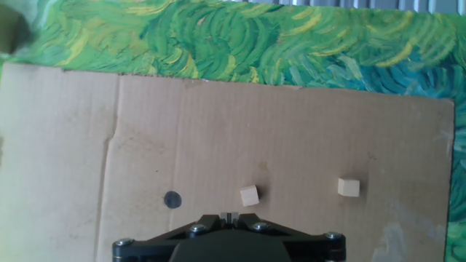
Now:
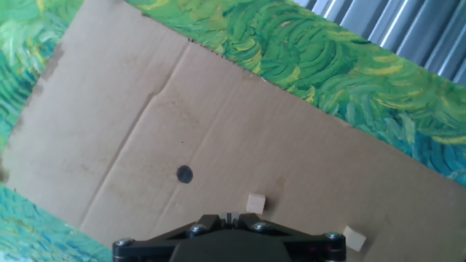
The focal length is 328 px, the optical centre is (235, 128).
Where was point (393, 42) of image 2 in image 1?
out of view
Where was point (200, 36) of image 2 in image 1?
[128, 66]
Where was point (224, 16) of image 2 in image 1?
[142, 38]
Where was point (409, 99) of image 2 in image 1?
[341, 40]
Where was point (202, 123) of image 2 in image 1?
[166, 145]
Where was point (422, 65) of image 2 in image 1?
[337, 5]
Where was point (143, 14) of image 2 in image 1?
[63, 70]
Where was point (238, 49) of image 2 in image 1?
[169, 63]
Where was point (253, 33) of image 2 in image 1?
[176, 43]
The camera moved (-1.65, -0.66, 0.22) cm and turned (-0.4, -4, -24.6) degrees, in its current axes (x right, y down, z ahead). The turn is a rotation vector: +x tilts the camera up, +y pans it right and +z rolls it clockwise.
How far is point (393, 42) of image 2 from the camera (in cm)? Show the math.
Match in image 1: out of view, so can't triangulate
Depth ≈ 41.6 cm
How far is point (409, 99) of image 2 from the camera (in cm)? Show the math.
Match in image 1: (341, 40)
Lens distortion: small
Corrected for the turn = (341, 40) rotated by (0.4, 4, 24.6) degrees = (395, 94)
Parallax in x = 395 - 409 = -14 px
Pixels from centre = 395 - 235 = 160 px
Depth = (focal length * move right - pixels from centre * move ahead) / parallax = (328 * (-1.65) - 160 * 0.22) / (-14) = (-541.2 - 35.2) / (-14) = -576.4 / (-14) = 41.2 cm
